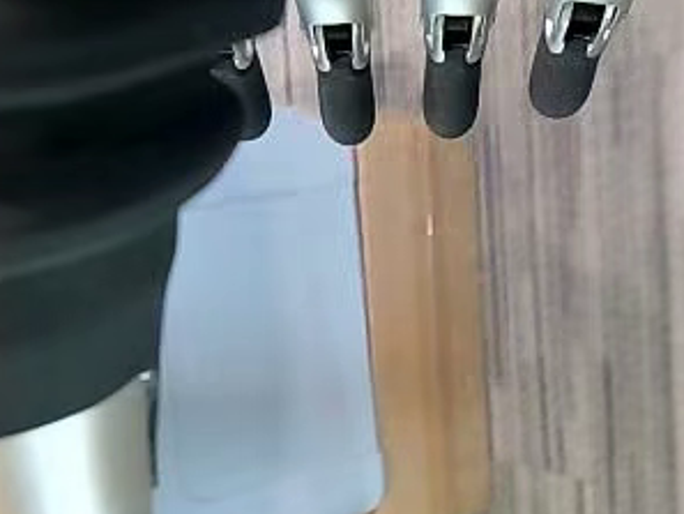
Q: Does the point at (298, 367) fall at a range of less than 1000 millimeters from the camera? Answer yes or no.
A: Yes
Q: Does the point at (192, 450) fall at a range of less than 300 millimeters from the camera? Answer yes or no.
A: No
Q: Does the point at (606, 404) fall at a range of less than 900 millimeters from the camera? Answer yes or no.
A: Yes
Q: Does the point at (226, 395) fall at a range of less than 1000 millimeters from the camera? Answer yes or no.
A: Yes
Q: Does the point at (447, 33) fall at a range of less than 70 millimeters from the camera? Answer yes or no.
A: No
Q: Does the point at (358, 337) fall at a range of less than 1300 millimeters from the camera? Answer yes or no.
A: Yes
